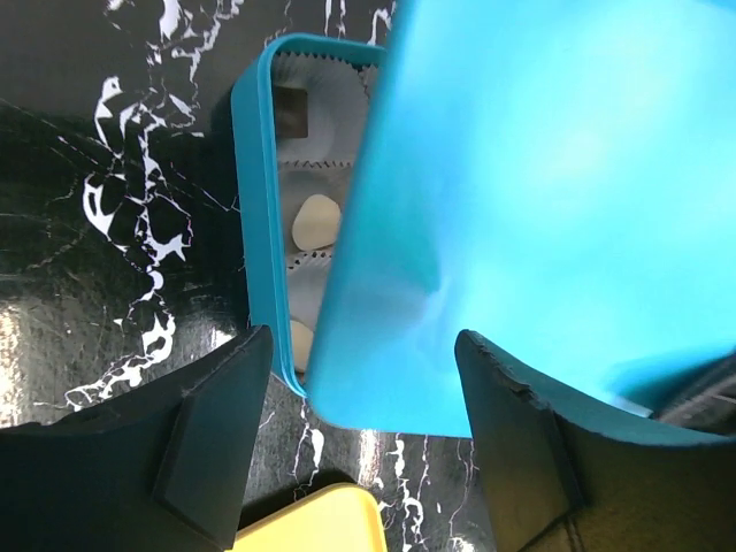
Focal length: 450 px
Input: Tell me the distance between the box at (255, 173) and the spot at pixel (469, 297). (Unit: centimeters) Just the number.
Output: 12.2
Input: which one closer to camera, the spot at pixel (235, 291) or the spot at pixel (94, 248)?
Output: spot at pixel (94, 248)
Input: Looking at this photo, what's the depth of the spot at pixel (83, 128)? (Unit: centimeters) Just the number.
Output: 21.8
Input: Would the spot at pixel (551, 144) be farther from the viewpoint than the spot at pixel (173, 312)?
Output: no
Input: From the camera's point of view, is the spot at pixel (610, 319) or the box at (255, 173) farther away?
Output: box at (255, 173)
Input: How far into the scene is the spot at pixel (469, 297), counting from the camera? (Unit: centimeters) Just the number.
Output: 16.3
Input: Please determine how far apart the spot at pixel (551, 144) and the spot at pixel (173, 312) are. (Unit: centimeters) Just the number.
Output: 20.6
Input: Tell me how far it is between the spot at pixel (94, 248) and the spot at pixel (610, 319). (Unit: centimeters) Just the number.
Output: 24.2
